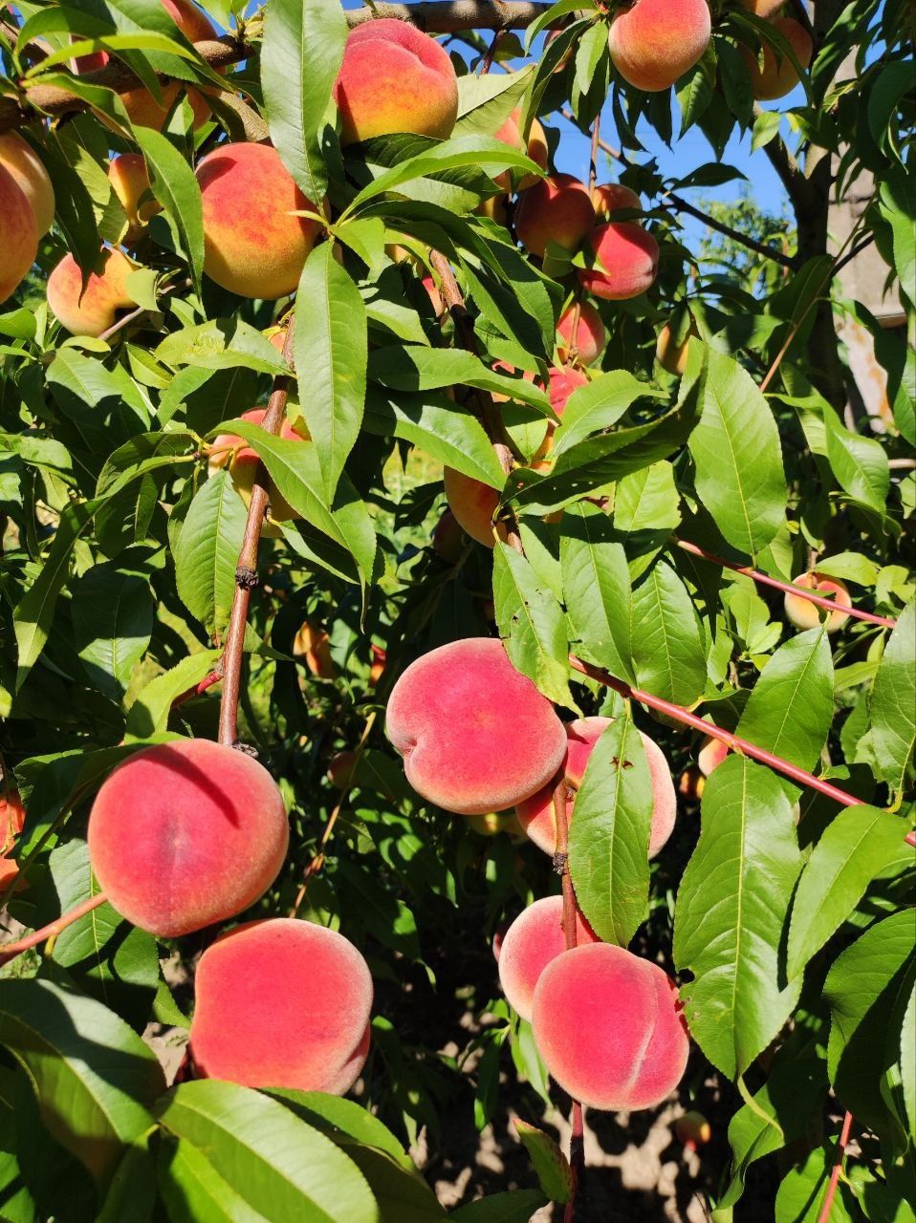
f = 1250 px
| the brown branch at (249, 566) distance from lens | 484 millimeters |
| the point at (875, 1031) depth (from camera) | 465 millimeters |
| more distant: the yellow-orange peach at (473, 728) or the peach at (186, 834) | the yellow-orange peach |
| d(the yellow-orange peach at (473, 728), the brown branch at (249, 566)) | 113 millimeters |
